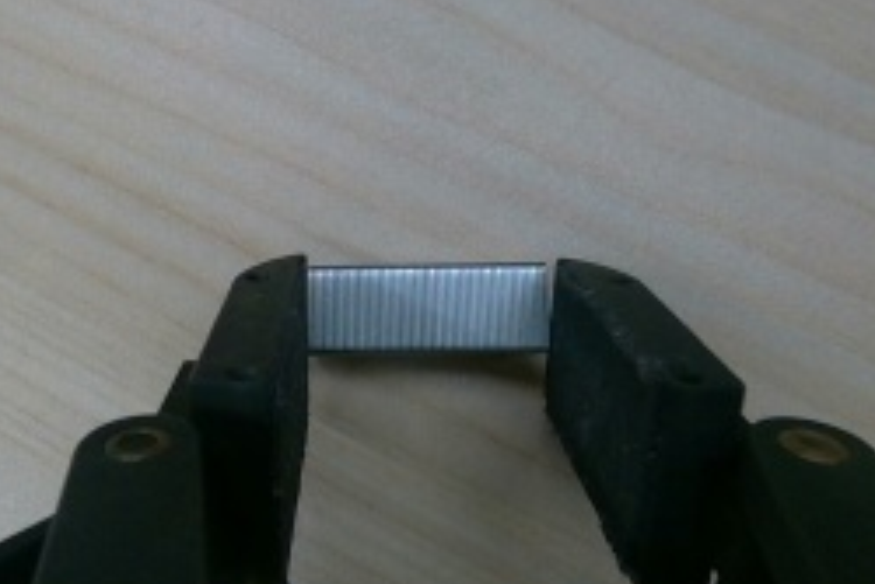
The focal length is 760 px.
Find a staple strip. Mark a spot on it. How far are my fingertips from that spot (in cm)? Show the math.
Where the fingertips would meet: at (426, 316), depth ≈ 11.2 cm
Staple strip: at (425, 309), depth ≈ 9.3 cm
Forward = object depth - fingertip depth = 9.3 - 11.2 = -1.9 cm
Right of the fingertips ≈ -0.2 cm
Down from the fingertips ≈ -0.2 cm
Straight-line distance = √(forward² + right² + down²) = √((-1.9)² + (-0.2)² + (-0.2)²) = 1.9 cm
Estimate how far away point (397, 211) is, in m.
0.12
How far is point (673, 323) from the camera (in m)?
0.08
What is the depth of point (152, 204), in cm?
12.1
